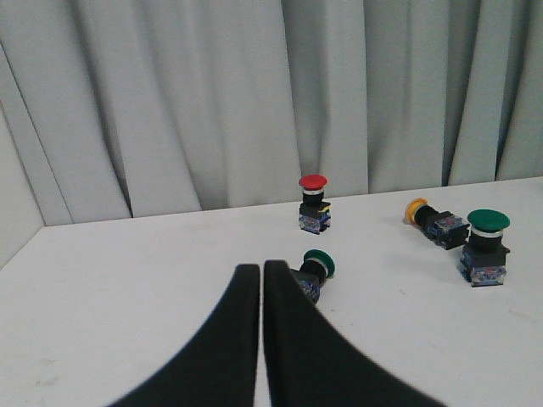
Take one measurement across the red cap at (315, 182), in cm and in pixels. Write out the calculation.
True size ~ 3.8 cm
Edge pixels: (299, 182), (327, 182)
Size in the image = 327 - 299 = 28 px
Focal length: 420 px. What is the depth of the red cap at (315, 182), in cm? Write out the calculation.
Distance = focal length * true size / size in the image = 420 * 3.8 / 28 = 57.0 cm
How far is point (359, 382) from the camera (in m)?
0.064
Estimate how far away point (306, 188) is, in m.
0.556
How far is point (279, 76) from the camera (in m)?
0.592
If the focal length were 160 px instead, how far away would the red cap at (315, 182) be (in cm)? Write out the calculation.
Distance = focal length * true size / size in the image = 160 * 3.8 / 28 = 21.7 cm
